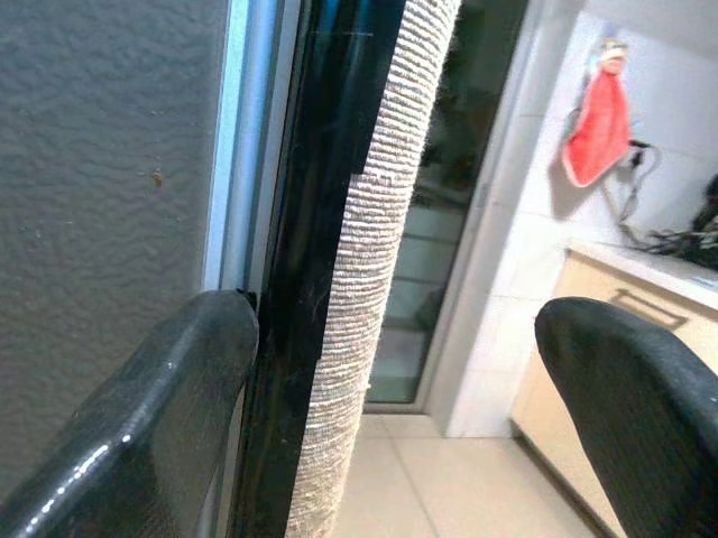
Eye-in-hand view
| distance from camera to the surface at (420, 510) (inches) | 42.6 |
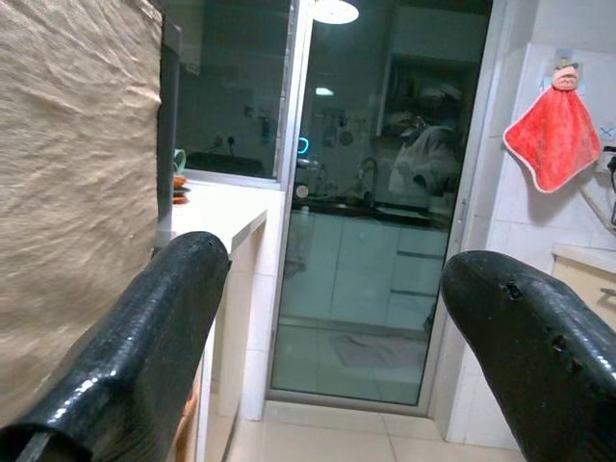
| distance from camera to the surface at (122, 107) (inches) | 15.3 |
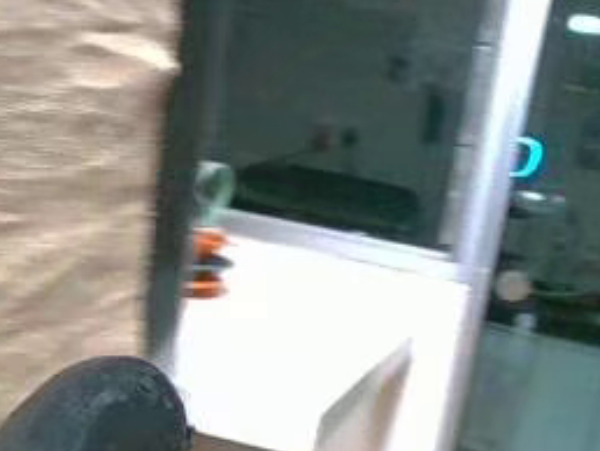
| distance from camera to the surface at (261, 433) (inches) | 26.5 |
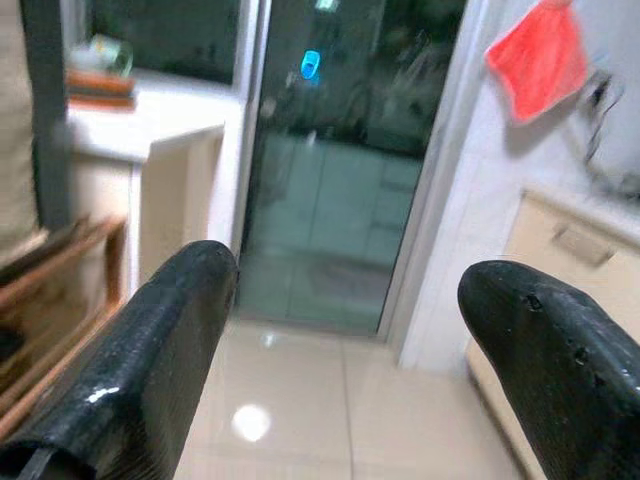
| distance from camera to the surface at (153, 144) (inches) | 28.2 |
